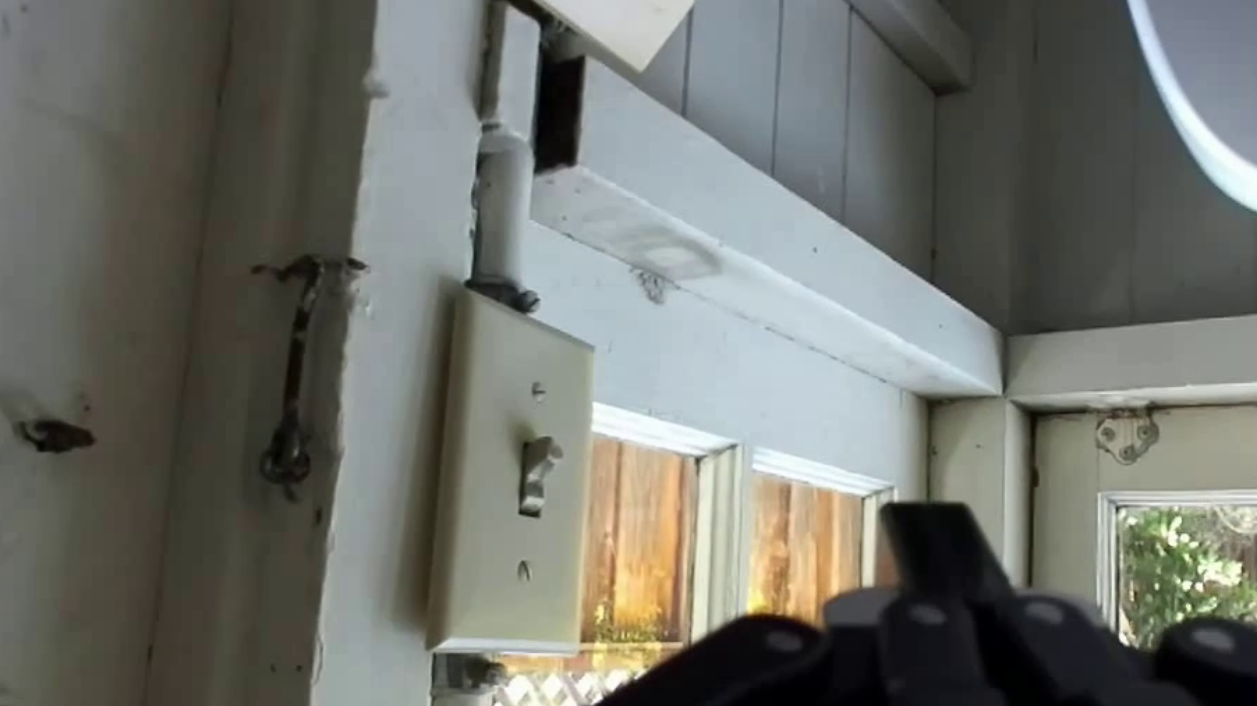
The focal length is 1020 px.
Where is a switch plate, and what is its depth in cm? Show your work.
Pixel: (507, 556)
Edges: (501, 651), (522, 315)
Span in the image = sqrt((522 - 501)**2 + (651 - 315)**2) = 337 px
Actual span ~ 11.1 cm
Depth = focal length * actual span / span in the image = 1020 * 11.1 / 337 = 33.6 cm
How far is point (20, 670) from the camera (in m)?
0.276
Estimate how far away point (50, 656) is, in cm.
28.3
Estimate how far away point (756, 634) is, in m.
0.119
